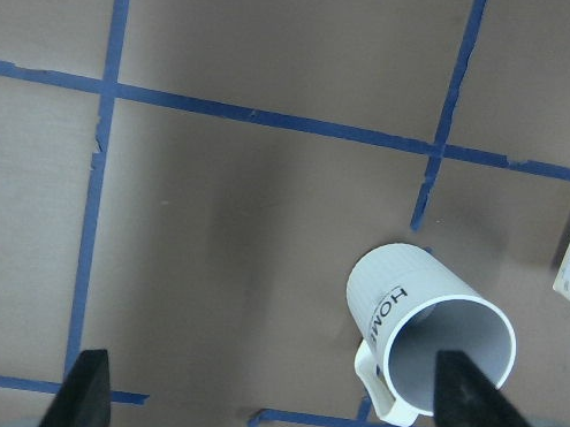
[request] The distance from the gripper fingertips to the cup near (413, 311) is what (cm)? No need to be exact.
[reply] 19 centimetres away.
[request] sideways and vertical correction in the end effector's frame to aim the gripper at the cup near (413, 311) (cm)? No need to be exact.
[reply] You'd move 10 centimetres to the right and 4 centimetres down.
